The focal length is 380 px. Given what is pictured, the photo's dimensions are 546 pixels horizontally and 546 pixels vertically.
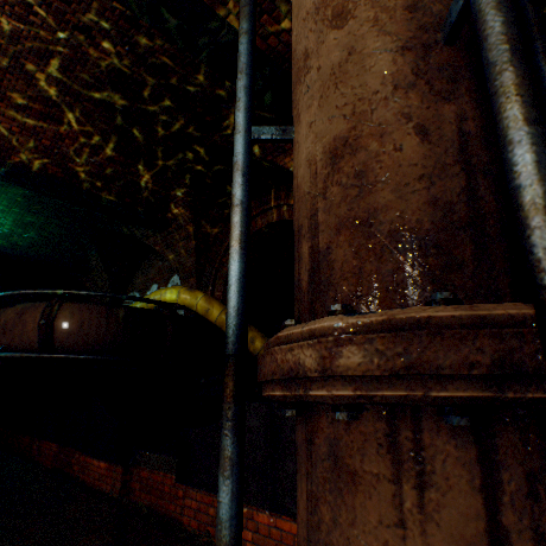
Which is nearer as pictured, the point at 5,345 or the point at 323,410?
the point at 323,410

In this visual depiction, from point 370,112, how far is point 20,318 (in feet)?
22.5

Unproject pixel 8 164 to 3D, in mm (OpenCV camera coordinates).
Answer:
(-4930, -2023, 6914)

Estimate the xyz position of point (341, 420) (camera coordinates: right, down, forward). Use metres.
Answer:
(0.21, 0.45, 1.17)

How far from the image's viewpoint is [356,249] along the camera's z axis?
4.17 ft

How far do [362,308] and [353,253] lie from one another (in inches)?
7.5

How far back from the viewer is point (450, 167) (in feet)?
4.05

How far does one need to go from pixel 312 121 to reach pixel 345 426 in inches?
47.1

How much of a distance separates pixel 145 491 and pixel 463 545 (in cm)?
597

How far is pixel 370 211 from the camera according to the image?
1284mm

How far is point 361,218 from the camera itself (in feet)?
4.25

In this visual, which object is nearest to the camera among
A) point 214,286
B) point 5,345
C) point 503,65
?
point 503,65

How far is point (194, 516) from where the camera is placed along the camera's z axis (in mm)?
4485

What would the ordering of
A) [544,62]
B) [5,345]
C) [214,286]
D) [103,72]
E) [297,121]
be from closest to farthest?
[297,121]
[544,62]
[103,72]
[5,345]
[214,286]

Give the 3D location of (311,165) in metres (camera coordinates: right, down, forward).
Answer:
(0.16, -0.44, 1.56)

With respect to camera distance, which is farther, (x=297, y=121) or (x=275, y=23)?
(x=275, y=23)

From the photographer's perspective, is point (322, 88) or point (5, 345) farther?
point (5, 345)

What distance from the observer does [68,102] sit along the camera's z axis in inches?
236

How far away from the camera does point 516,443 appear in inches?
38.1

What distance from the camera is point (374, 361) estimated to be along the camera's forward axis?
992mm

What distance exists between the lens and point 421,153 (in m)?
1.27

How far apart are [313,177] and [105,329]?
230 inches

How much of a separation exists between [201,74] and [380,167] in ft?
15.5
